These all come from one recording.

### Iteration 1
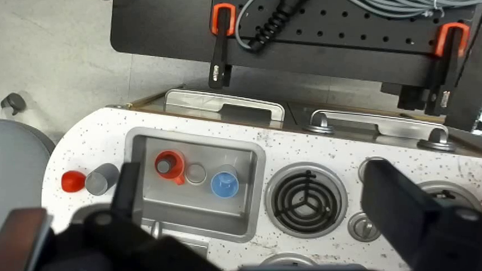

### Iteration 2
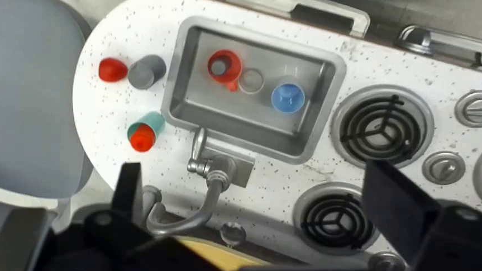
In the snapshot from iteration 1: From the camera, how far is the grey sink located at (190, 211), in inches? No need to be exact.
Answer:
31 inches
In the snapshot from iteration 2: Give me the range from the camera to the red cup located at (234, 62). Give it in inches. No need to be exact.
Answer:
25 inches
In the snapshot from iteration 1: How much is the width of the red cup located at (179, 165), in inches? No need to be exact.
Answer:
2 inches
